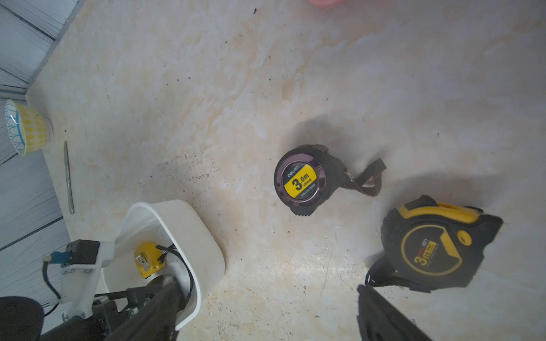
Query: Depth estimate for the surface at <147, 180>, please.
Result: Along the camera's viewing axis, the surface at <147, 180> is 348 millimeters out.
Query: Between the black-and-yellow tape measure @ <431, 245> and the surface at <72, 90>, what's closest to the camera?
Result: When the black-and-yellow tape measure @ <431, 245> and the surface at <72, 90> are compared by distance to the camera, the closer is the black-and-yellow tape measure @ <431, 245>.
Query: Guess how far the round black tape measure @ <300, 180> is from the lens.
Result: The estimated depth of the round black tape measure @ <300, 180> from the camera is 177 millimeters.
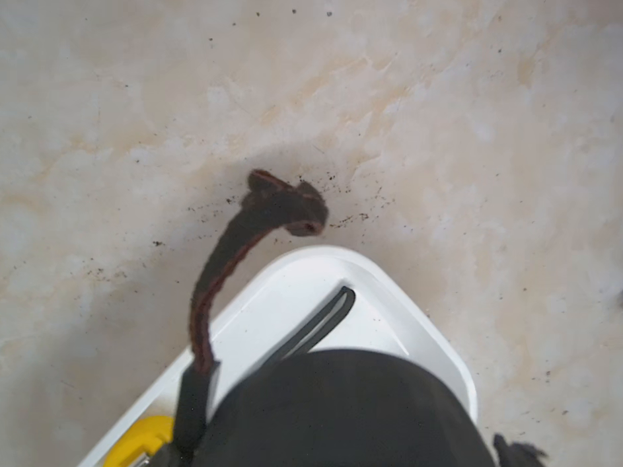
Query: Depth estimate for the surface at <538, 255>, please.
Result: Along the camera's viewing axis, the surface at <538, 255> is 328 millimeters out.
Query: Between the surface at <511, 376> and the surface at <376, 120>, what's closest to the camera?
Result: When the surface at <511, 376> and the surface at <376, 120> are compared by distance to the camera, the closer is the surface at <376, 120>.
Query: Guess how far the surface at <203, 390> is from the lens.
Result: The estimated depth of the surface at <203, 390> from the camera is 93 millimeters.
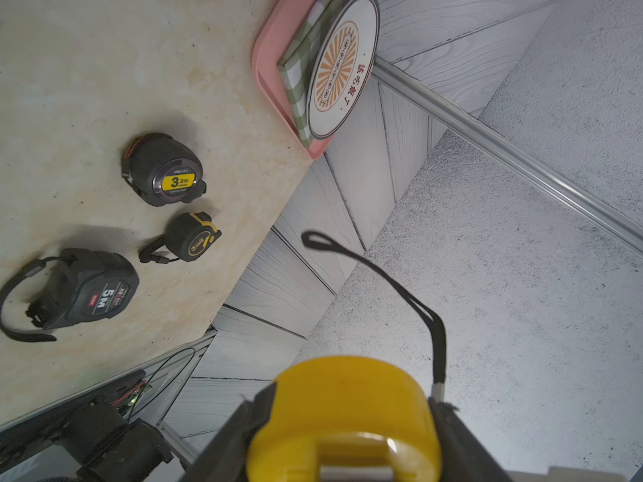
Query: Depth estimate for the yellow tape measure @ <345, 416>, please.
Result: Along the camera's viewing axis, the yellow tape measure @ <345, 416> is 65 millimeters out.
Query: Between the surface at <506, 177> and the small tape @ <190, 242>, what's closest to the camera?
Result: When the surface at <506, 177> and the small tape @ <190, 242> are compared by distance to the camera, the closer is the small tape @ <190, 242>.
Query: Guess how far the surface at <31, 64> is from the lens.
Result: The estimated depth of the surface at <31, 64> from the camera is 184 millimeters.
